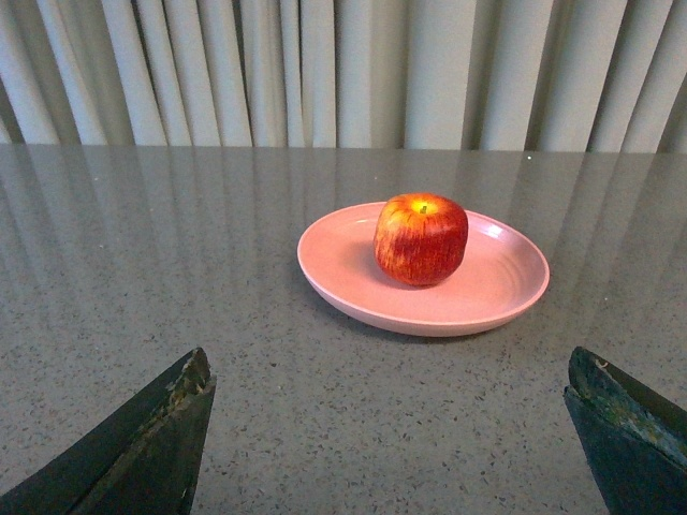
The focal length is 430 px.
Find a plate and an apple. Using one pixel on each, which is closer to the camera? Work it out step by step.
Plate: pixel (506, 290), depth ≈ 33.0 cm
Apple: pixel (421, 238), depth ≈ 29.9 cm
Comparison: 29.9 < 33.0
Closer: apple
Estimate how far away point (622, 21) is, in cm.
62.2
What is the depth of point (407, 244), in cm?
30.2
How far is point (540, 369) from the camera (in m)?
0.267
